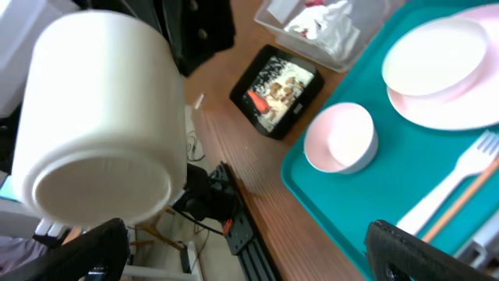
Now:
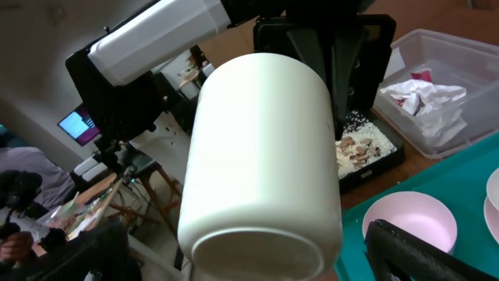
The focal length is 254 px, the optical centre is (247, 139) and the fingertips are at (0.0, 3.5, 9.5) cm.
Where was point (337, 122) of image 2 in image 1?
[177, 60]
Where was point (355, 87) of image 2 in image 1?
[205, 29]
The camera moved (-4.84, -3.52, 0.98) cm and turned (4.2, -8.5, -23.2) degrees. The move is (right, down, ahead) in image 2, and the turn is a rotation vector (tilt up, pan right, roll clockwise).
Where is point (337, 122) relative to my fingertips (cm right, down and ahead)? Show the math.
Same point in image 1: (177, 60)
Lens distortion: small
Without the rotation = (177, 60) rotated by (-4.2, 8.5, 23.2) degrees = (248, 68)
Disparity in x = 248 − 337 = -89 px
Pixels from centre = 248 − 247 = 1 px
Depth = (focal length × move right − pixels from centre × move ahead) / disparity = (254 × (-4.84) − 1 × 0.98) / (-89) = (-1229.36 − 0.98) / (-89) = -1230.34 / (-89) = 13.8 cm
Right of the camera = (x − centre x) × depth / focal length = (337 − 247) × 13.8 / 254 = 4.9 cm
Down from the camera = (y − centre y) × depth / focal length = (122 − 139) × 13.8 / 254 = -0.9 cm
From the fingertips = (right, down, depth) − fingertips = (4.9, -0.9, 13.8) − (0.0, 3.5, 9.5) = (4.9, -4.4, 4.3) cm
Would closing now pinch that exact spot? no
